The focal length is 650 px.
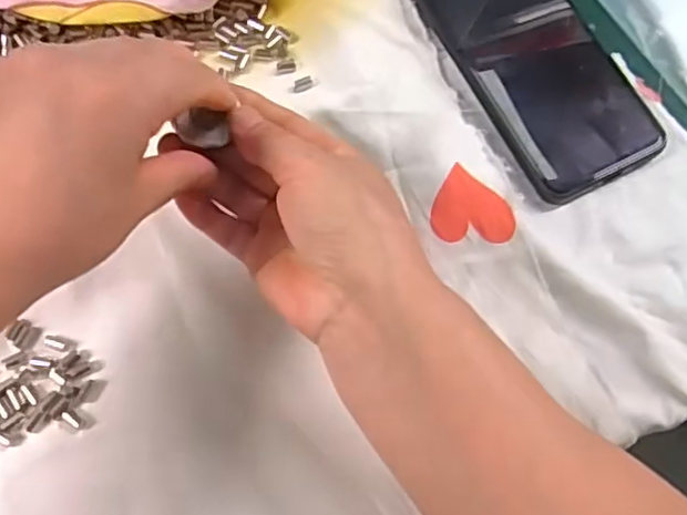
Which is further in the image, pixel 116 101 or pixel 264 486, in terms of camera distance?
pixel 264 486

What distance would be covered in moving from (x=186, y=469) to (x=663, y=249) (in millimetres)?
261

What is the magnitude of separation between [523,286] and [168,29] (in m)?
0.247

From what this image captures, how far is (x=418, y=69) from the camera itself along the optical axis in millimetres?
377

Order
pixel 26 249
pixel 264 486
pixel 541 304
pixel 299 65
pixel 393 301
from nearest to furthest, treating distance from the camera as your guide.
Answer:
pixel 26 249
pixel 393 301
pixel 264 486
pixel 541 304
pixel 299 65

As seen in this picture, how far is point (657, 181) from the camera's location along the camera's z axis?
0.352 meters

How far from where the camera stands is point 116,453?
0.298m

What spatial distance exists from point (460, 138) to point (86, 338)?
8.52 inches

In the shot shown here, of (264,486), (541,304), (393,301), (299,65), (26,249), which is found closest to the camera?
(26,249)

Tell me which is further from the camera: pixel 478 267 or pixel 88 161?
pixel 478 267

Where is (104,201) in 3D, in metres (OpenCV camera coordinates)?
(-0.081, -0.019, 0.226)

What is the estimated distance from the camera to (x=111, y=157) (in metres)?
0.222

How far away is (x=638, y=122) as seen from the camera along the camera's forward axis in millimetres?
354

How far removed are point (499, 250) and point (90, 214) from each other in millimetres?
196

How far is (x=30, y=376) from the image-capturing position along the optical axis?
0.310m

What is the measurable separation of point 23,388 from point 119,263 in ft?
0.242

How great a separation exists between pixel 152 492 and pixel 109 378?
0.058m

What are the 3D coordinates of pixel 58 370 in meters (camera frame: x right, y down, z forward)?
(-0.135, 0.054, 0.310)

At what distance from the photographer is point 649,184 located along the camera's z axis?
0.351 m

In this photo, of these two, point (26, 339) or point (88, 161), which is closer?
point (88, 161)

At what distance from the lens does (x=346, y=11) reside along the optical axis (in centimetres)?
39.1

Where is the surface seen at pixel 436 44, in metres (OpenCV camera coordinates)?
(0.053, -0.121, 0.381)

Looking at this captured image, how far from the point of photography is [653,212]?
0.347 meters
